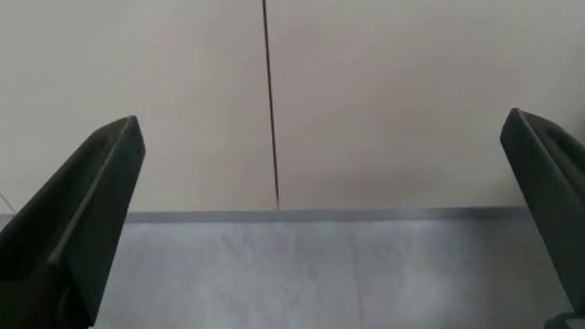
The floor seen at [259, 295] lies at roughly 0.736 metres from the camera.
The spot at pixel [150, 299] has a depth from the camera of 0.730 metres.
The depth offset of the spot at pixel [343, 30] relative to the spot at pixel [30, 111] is -0.077 metres.
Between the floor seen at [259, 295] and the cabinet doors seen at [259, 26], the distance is 0.430 metres.
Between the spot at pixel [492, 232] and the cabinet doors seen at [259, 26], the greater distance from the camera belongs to the spot at pixel [492, 232].
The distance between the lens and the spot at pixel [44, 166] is 0.615 metres.
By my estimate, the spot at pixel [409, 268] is 0.761 metres from the camera.
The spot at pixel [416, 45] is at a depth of 0.477 metres.
